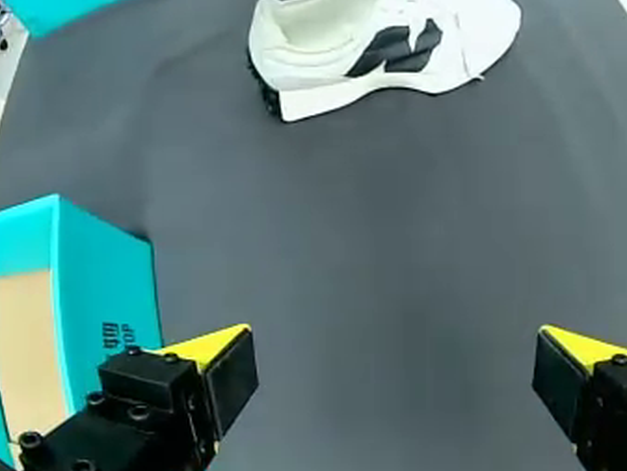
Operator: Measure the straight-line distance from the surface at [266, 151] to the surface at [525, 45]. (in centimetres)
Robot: 31.9cm
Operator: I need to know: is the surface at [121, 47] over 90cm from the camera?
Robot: No
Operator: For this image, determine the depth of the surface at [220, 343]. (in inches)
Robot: 3.8in
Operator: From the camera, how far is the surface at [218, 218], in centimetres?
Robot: 36.7cm
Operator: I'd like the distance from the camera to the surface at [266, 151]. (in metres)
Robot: 0.377m
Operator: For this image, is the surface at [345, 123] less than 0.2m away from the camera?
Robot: No
